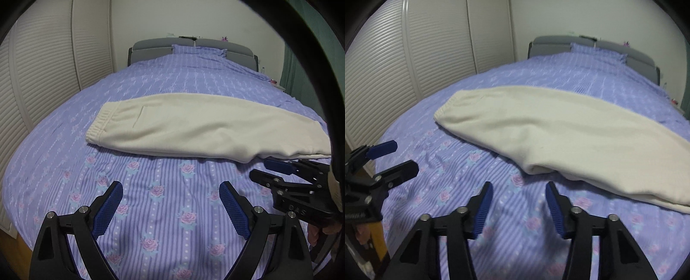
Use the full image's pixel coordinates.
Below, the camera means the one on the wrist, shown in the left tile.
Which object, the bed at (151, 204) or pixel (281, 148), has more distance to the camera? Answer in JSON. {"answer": "pixel (281, 148)"}
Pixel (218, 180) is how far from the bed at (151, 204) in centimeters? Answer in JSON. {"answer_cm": 11.5}
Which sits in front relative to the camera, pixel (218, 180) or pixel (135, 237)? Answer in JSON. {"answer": "pixel (135, 237)"}
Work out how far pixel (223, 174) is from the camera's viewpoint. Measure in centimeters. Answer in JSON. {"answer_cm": 21.0}
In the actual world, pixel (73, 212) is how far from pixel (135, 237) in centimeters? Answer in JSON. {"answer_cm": 12.2}
